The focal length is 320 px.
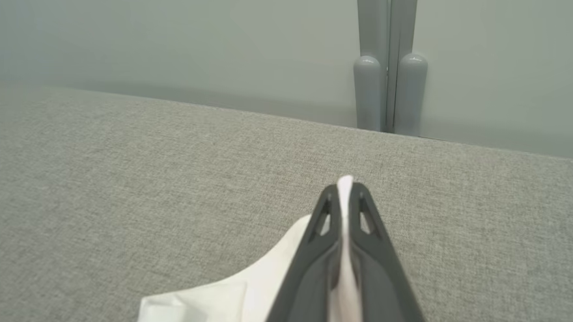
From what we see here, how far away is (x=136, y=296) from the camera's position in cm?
14.2

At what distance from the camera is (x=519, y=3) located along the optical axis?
1.010 feet

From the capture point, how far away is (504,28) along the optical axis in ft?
1.08

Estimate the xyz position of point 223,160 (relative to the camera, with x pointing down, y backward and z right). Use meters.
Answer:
(0.000, -0.192, -0.035)

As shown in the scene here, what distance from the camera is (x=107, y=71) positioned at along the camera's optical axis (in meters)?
0.64

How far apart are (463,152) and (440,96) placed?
11.29 inches

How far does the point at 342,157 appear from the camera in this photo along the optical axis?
18.2cm

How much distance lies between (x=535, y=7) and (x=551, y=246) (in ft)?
1.01

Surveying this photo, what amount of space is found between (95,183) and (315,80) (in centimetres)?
35.4

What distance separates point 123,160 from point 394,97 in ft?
1.20

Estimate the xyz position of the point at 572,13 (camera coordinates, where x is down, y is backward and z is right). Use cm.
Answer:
(-15.5, -29.1, 29.7)

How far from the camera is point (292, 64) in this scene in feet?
1.57

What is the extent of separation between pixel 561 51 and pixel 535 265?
0.34m

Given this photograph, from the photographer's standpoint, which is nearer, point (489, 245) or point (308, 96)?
point (489, 245)

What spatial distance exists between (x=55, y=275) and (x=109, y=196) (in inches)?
1.72

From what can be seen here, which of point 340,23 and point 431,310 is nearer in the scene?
point 431,310

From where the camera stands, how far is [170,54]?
553 mm

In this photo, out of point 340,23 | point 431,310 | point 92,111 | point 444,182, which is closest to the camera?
point 431,310

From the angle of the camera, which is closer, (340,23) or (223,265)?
(223,265)

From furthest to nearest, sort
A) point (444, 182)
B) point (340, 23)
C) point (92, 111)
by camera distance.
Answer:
point (340, 23) > point (92, 111) > point (444, 182)

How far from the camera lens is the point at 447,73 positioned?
15.53 inches

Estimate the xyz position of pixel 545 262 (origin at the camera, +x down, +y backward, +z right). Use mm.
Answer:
(42, -117, 107)

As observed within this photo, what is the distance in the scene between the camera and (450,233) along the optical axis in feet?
0.44
